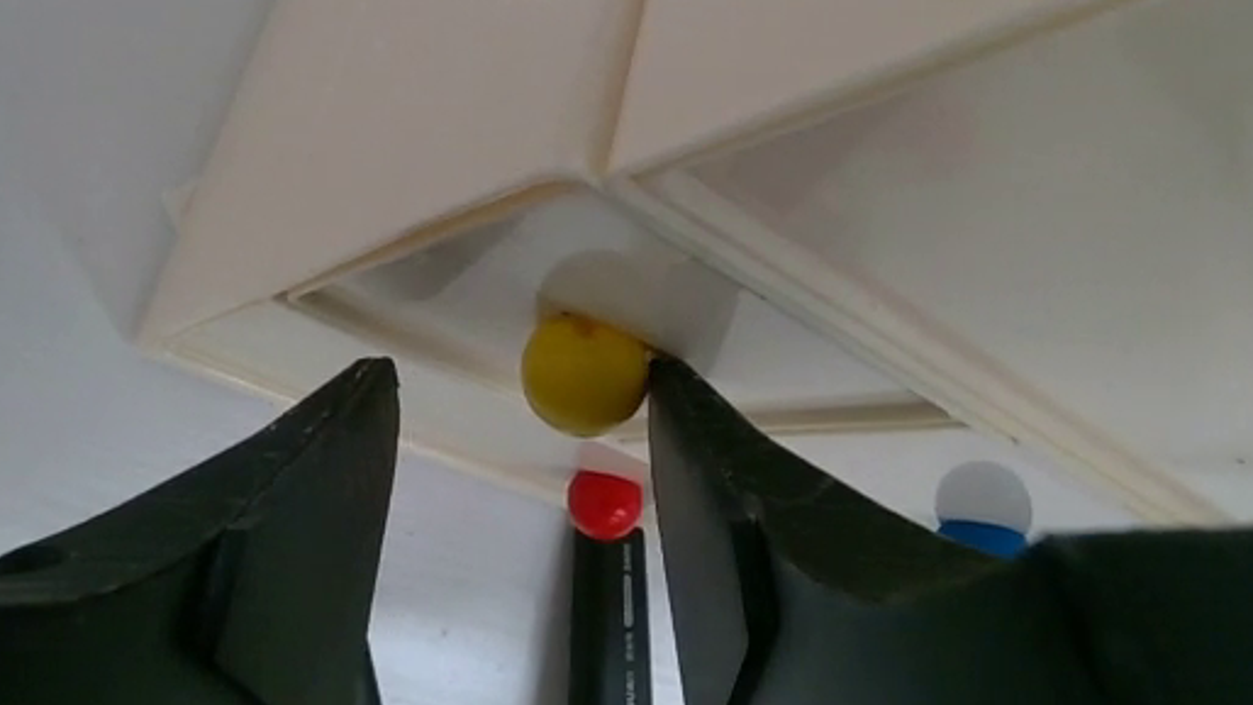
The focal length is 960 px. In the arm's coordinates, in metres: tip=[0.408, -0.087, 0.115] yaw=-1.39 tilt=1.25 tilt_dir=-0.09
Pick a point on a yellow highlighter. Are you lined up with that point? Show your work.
Yellow highlighter: pixel (608, 645)
Going straight down, the gripper lands at: (515, 378)
Error right in the image ≈ 0.097 m
Error up in the image ≈ -0.053 m
Image right, in the arm's axes = (cos(yaw), sin(yaw)) = (cos(-1.39), sin(-1.39)) = (0.180, -0.984)
Image up, in the arm's axes = (-sin(yaw), cos(yaw)) = (0.984, 0.180)
Move = error right × image right + error up × image up = 0.097 × (0.180, -0.984) + (-0.053) × (0.984, 0.180) = (-0.035, -0.105) m
Goal = tip + move = (0.408, -0.087) + (-0.035, -0.105) = (0.373, -0.192) m
Length of the move = √((-0.035)² + (-0.105)²) = 0.111 m
Lined up (within 0.02 m)? 0.111 ≥ 0.02, so no
